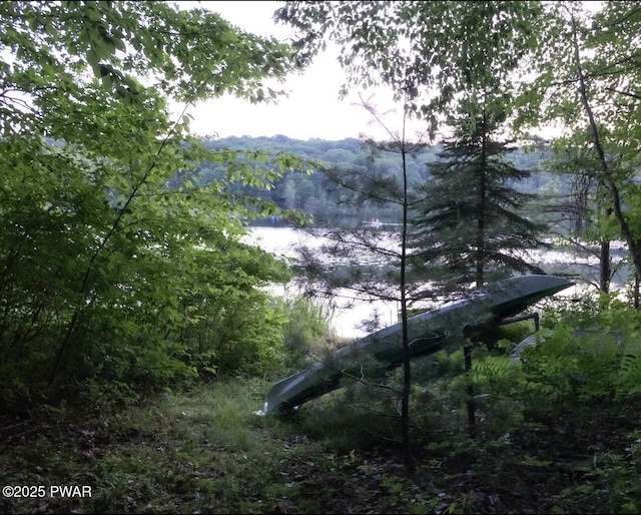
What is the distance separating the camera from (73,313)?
5.64 metres

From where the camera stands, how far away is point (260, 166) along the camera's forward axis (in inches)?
237

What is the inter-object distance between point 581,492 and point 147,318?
15.2 ft

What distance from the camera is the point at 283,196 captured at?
22.0 ft

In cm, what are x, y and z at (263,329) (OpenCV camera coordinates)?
(-99, 125, 944)

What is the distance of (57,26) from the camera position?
493 centimetres

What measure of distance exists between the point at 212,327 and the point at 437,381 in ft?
16.5

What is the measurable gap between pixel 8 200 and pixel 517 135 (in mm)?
6788

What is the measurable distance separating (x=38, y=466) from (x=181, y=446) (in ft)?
4.21

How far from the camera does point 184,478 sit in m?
4.29

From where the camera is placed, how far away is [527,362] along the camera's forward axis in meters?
5.01

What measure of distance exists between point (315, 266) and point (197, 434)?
2.40m

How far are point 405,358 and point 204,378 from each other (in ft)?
16.3

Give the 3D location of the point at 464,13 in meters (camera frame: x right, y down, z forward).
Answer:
(1.18, -2.01, 4.45)

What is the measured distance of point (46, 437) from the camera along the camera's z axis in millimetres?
5023

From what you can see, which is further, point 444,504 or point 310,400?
point 310,400

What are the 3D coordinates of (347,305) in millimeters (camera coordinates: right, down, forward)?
(235, 420, 4766)

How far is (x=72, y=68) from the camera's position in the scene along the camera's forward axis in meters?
6.21

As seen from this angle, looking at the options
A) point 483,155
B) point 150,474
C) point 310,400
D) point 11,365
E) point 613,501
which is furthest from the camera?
point 483,155

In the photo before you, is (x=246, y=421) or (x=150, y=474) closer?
(x=150, y=474)

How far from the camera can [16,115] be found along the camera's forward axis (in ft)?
14.5

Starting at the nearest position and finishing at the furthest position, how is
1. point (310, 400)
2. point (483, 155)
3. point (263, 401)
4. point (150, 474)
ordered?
point (150, 474) → point (310, 400) → point (263, 401) → point (483, 155)

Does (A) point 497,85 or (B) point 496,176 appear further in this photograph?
(B) point 496,176
